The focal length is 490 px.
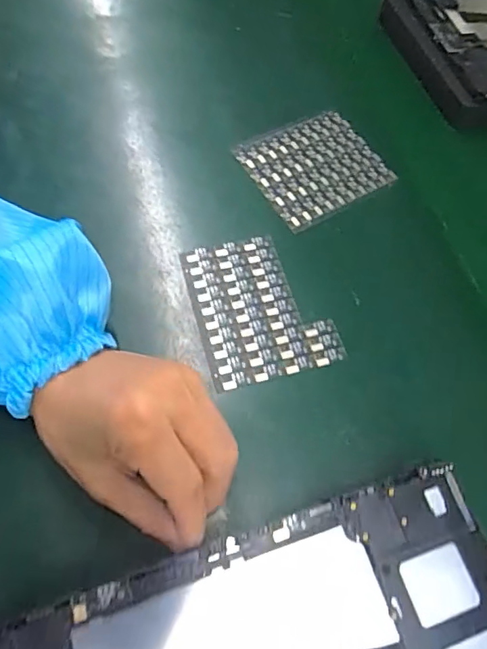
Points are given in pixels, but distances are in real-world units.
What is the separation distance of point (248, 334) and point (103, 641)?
0.565ft

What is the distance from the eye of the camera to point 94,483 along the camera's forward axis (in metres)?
0.23

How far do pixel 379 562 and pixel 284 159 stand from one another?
10.74 inches

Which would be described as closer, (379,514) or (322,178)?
(379,514)

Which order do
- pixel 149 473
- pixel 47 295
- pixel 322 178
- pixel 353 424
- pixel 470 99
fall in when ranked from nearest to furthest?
pixel 149 473, pixel 47 295, pixel 353 424, pixel 322 178, pixel 470 99

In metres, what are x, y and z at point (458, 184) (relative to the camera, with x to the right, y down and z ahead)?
(0.164, -0.107, 0.373)

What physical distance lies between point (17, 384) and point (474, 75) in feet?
1.37

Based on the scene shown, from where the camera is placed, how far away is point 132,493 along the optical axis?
23.3 cm

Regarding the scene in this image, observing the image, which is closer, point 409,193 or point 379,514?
point 379,514

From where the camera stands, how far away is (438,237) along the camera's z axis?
35.7 centimetres

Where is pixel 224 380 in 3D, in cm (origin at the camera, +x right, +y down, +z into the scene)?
(-1.2, 3.3, 29.3)

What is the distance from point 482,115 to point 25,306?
1.246ft

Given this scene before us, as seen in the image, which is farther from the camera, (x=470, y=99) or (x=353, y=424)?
(x=470, y=99)

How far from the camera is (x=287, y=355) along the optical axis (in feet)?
0.99

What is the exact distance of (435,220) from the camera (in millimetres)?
360

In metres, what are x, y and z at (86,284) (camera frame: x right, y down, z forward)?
(-0.081, -0.020, 0.253)

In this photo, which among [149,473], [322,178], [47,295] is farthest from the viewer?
[322,178]

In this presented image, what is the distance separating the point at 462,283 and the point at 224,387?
0.19m

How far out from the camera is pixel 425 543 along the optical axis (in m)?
0.24

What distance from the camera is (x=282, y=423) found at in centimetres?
28.2

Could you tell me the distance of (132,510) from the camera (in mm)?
234

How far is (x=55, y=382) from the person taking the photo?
23.1 cm

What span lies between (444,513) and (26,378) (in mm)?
216
